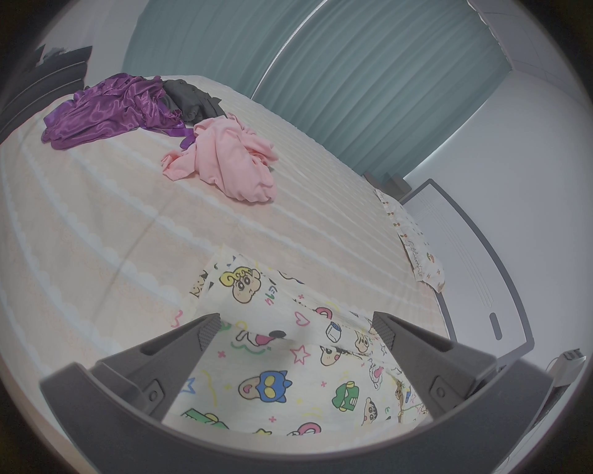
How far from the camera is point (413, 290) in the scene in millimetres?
521

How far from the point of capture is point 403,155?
1330 millimetres

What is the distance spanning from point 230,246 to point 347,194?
60.2 centimetres

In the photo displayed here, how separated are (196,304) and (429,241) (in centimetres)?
137.2

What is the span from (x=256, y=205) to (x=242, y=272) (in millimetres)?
156

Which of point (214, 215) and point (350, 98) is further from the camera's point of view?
point (350, 98)

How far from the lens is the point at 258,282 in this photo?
0.18 metres

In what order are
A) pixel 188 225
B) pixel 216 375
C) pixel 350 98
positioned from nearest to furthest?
pixel 216 375 → pixel 188 225 → pixel 350 98

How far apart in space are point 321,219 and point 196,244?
29.0 cm

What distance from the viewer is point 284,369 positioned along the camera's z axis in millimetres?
145

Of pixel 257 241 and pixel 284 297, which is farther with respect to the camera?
pixel 257 241

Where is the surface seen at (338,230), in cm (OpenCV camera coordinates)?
(11.5, -1.8, 41.9)

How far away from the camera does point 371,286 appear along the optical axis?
0.36m

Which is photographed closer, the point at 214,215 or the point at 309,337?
the point at 309,337

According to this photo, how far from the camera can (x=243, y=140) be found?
10.83 inches

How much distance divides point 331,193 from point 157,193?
0.51 meters

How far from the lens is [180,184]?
0.712 feet

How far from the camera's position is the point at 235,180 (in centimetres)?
24.2

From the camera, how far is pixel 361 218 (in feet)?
1.97

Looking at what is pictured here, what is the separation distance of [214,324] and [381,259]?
0.53 metres

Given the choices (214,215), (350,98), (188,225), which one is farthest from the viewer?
(350,98)

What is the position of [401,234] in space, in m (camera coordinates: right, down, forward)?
(0.596, -0.015, 0.802)

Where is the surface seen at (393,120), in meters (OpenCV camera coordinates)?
(0.874, -1.047, 1.090)
